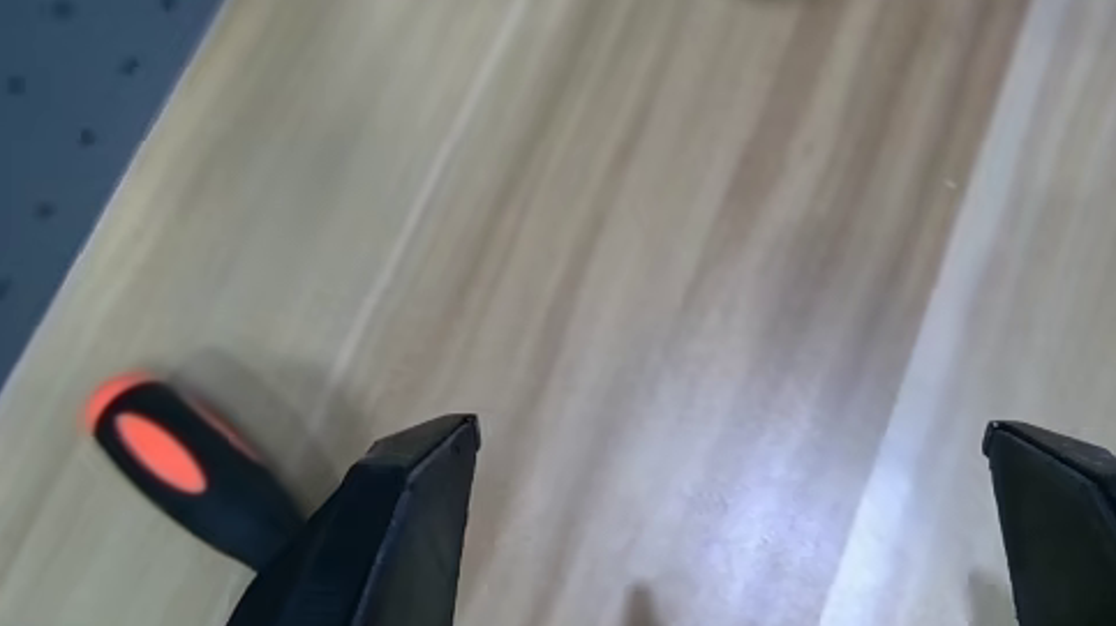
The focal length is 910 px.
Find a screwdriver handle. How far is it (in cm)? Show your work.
Pixel: (172, 446)
Endpoints: (158, 508), (225, 428)
Size in the image = √((225 - 158)² + (508 - 428)²) = 104 px
Real size ≈ 2.3 cm
Depth = focal length · real size / size in the image = 910 · 2.3 / 104 = 20.1 cm
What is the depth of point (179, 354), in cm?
24.6
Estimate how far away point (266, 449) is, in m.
0.233
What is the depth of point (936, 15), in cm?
22.8
